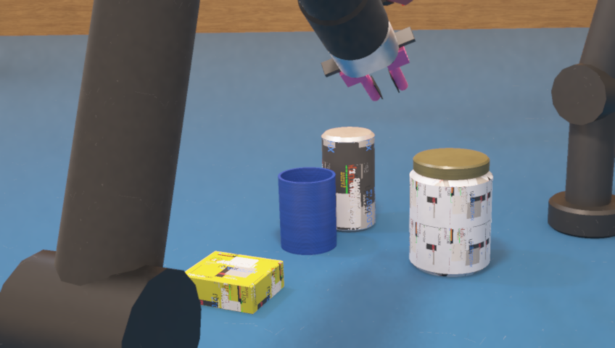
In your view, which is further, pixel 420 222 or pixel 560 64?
pixel 560 64

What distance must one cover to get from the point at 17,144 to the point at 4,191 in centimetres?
31.6

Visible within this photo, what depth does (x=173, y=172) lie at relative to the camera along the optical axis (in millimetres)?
404

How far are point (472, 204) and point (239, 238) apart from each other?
306mm

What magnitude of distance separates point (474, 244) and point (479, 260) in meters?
0.021

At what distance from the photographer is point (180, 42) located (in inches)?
15.68

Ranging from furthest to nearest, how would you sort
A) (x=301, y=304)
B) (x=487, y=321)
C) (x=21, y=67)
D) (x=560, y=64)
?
(x=21, y=67)
(x=560, y=64)
(x=301, y=304)
(x=487, y=321)

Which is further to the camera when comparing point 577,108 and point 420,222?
point 577,108

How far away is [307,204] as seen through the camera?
911mm

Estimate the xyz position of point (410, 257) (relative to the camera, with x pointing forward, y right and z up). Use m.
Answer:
(0.888, 0.114, -0.093)

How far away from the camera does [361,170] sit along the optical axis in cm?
97.3

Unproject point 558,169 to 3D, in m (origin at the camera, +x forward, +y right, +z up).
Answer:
(1.236, 0.390, 0.007)

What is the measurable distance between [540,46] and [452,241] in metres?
1.931

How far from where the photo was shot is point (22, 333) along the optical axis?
0.376m

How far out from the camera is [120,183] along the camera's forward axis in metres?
0.380

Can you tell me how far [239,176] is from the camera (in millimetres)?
1254

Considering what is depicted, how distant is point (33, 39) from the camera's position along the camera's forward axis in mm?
3320
